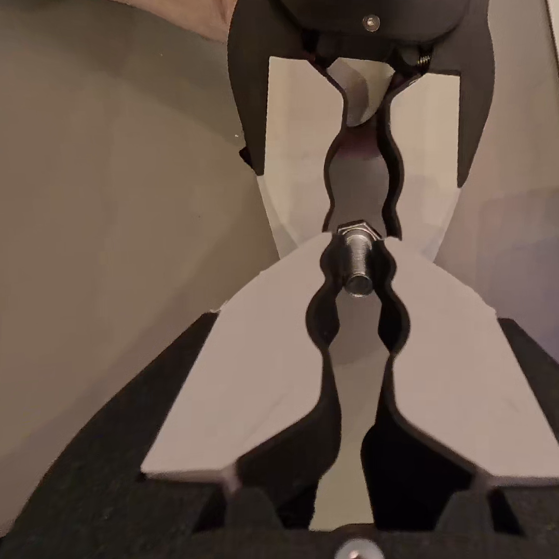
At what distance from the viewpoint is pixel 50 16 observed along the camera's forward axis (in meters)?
0.369

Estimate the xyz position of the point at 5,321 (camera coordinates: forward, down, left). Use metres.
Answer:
(0.310, 0.027, 0.170)

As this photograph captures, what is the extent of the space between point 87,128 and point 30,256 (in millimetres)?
100

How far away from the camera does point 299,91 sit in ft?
0.483

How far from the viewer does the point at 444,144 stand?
0.474ft

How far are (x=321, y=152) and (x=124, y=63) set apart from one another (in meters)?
0.264

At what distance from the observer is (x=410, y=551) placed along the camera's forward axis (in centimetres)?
4.8

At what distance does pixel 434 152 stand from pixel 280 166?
56 mm

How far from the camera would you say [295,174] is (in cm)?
14.9

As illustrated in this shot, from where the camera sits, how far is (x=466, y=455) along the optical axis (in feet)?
0.200

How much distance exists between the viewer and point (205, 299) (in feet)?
0.935

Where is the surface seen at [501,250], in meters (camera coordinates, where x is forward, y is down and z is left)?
(0.250, -0.019, -0.146)

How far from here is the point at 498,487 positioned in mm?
57

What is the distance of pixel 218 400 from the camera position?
77 mm

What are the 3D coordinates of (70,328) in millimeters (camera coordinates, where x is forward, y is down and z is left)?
(299, 32, 128)

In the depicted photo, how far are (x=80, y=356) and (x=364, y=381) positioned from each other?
0.590 feet
